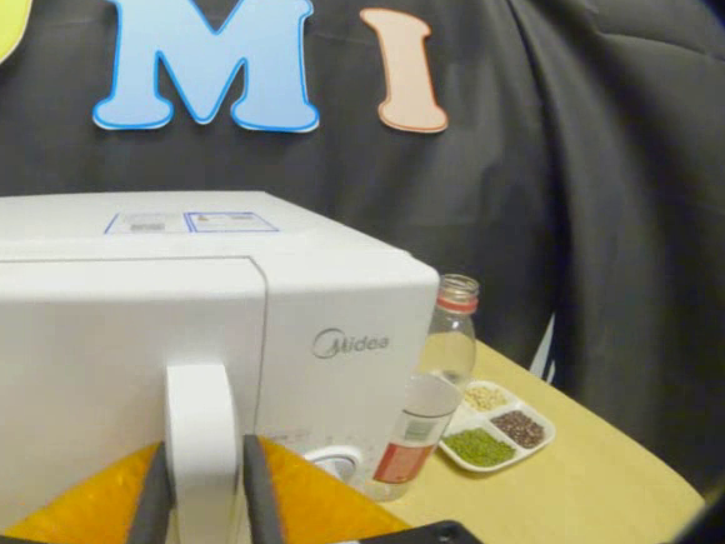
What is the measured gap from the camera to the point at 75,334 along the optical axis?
4.15 inches

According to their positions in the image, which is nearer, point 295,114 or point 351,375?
point 351,375

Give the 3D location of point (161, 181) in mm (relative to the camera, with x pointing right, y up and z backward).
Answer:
(-301, 162, -542)

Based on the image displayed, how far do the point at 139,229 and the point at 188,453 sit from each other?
128mm

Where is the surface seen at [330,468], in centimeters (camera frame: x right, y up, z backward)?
(-0.7, -11.3, -18.4)

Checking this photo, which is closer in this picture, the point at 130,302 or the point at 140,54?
the point at 130,302

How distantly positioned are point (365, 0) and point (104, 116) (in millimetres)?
598

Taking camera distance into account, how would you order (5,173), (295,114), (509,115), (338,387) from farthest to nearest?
(509,115) > (295,114) > (5,173) > (338,387)

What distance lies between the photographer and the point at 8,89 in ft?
1.121

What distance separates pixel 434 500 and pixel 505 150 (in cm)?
81.2

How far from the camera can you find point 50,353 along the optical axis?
103mm

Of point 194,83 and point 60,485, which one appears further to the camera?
point 194,83

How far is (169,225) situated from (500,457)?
0.441m

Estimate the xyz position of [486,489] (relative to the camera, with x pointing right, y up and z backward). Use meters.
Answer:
(0.165, -0.256, -0.364)

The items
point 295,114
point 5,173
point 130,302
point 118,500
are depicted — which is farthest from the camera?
point 295,114

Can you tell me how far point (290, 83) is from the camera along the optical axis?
2.011 feet

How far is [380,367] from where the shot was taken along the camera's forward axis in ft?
0.574

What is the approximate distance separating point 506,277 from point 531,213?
187 millimetres

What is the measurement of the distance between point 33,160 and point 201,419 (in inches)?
21.86

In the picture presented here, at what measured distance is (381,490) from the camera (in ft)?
1.072

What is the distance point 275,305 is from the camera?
0.137 m

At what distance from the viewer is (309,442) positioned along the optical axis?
0.573 ft

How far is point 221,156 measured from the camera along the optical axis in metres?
0.586
